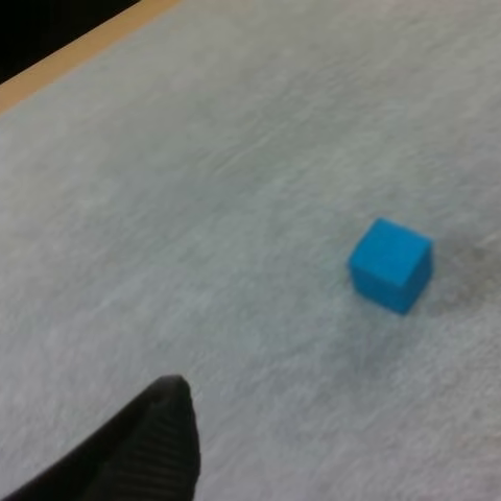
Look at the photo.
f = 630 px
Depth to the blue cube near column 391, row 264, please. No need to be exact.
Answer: Its depth is about 346 millimetres.
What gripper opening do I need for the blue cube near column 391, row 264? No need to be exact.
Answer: Something like 48 millimetres.
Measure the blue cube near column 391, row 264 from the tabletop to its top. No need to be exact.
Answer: It stands 34 millimetres high.
